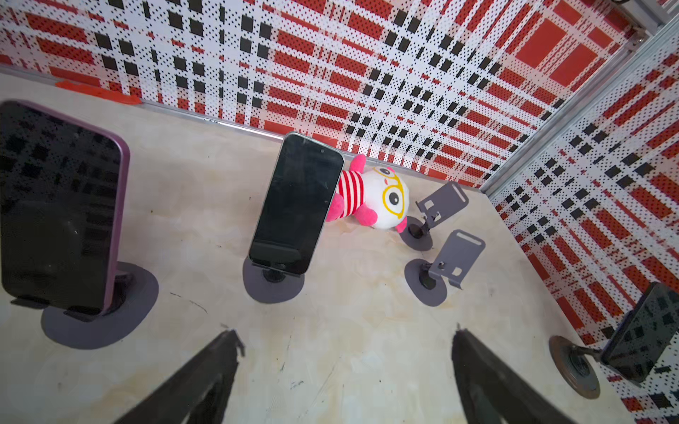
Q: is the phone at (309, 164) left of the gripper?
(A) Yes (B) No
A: A
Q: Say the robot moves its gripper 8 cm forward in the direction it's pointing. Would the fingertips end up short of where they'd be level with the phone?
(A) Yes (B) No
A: A
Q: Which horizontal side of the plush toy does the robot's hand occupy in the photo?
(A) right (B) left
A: B
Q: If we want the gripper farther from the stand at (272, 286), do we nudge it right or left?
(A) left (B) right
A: B
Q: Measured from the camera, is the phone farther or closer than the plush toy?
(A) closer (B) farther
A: A
